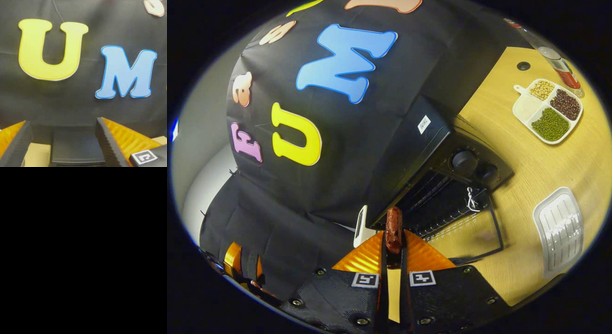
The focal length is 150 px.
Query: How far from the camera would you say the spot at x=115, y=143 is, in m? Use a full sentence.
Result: The distance from the camera to the spot at x=115, y=143 is 0.11 m.
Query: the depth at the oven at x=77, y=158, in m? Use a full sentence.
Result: The oven at x=77, y=158 has a depth from the camera of 0.45 m.
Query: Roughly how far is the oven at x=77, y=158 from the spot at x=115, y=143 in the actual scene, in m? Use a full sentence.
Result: The 3D distance between the oven at x=77, y=158 and the spot at x=115, y=143 comes to 0.41 m.
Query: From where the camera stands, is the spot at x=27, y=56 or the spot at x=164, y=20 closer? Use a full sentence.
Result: The spot at x=27, y=56 and the spot at x=164, y=20 differ in depth, and the closer of them is the spot at x=27, y=56.
